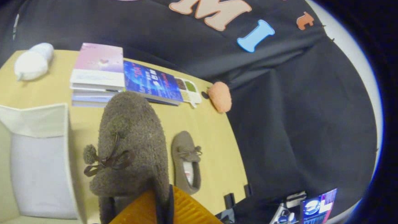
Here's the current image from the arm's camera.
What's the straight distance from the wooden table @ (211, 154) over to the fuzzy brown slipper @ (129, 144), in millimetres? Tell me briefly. My estimate is 549mm.
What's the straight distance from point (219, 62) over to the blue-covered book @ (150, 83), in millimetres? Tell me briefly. My estimate is 625mm.
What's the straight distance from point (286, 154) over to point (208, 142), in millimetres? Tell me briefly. My estimate is 835mm.
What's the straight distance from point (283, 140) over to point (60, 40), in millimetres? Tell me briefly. My estimate is 1654mm.
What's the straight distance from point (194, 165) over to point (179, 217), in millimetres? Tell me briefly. My estimate is 382mm.
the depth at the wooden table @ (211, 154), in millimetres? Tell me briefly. Roughly 616mm.
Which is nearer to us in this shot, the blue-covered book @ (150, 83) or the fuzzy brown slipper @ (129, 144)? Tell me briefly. the fuzzy brown slipper
